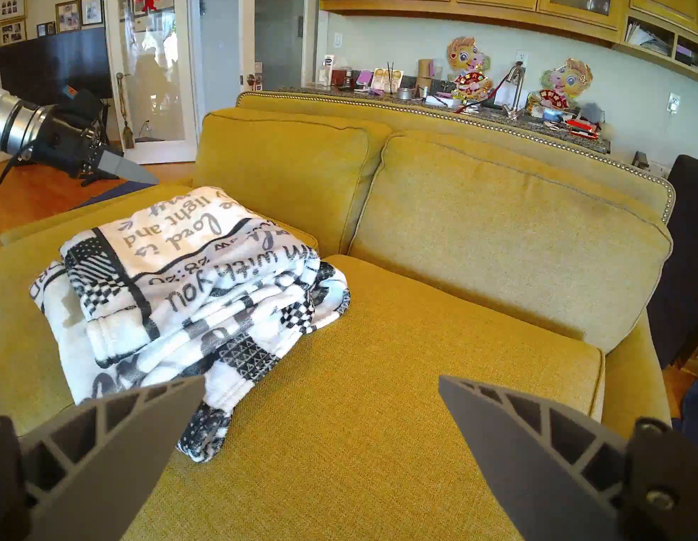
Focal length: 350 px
measured depth of the spot at <247, 63>: 2.010 m.
depth to the spot at <111, 136>: 3.628 m.
distance camera to the blanket at <179, 283>: 0.383 m.
which nearer the spot at <358, 130> vs the spot at <245, 116>: The spot at <358, 130>.
